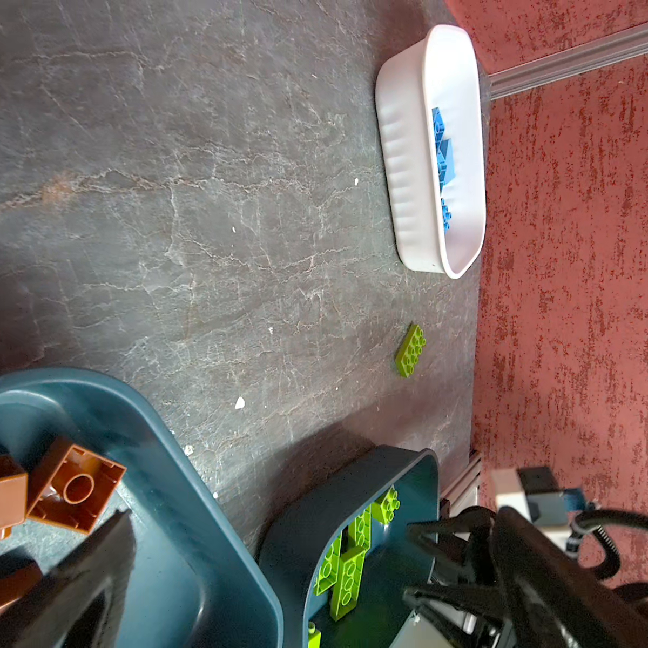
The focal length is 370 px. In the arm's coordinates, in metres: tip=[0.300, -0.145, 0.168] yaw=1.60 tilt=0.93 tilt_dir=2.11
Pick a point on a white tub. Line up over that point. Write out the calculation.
White tub: pixel (412, 79)
Where the gripper would land: (110, 425)
Error right in the image ≈ 0.274 m
Error up in the image ≈ 0.254 m
Image right, in the arm's axes = (cos(yaw), sin(yaw)) = (cos(1.60), sin(1.60)) = (-0.029, 1.000)
Image up, in the arm's axes = (-sin(yaw), cos(yaw)) = (-1.000, -0.029)
Move = error right × image right + error up × image up = 0.274 × (-0.029, 1.000) + 0.254 × (-1.000, -0.029) = (-0.262, 0.267) m
Target = tip + move = (0.300, -0.145) + (-0.262, 0.267) = (0.038, 0.122) m
Distance to move = √((-0.262)² + 0.267²) = 0.374 m
Already lined up (within 0.02 m)? 0.374 ≥ 0.02, so no
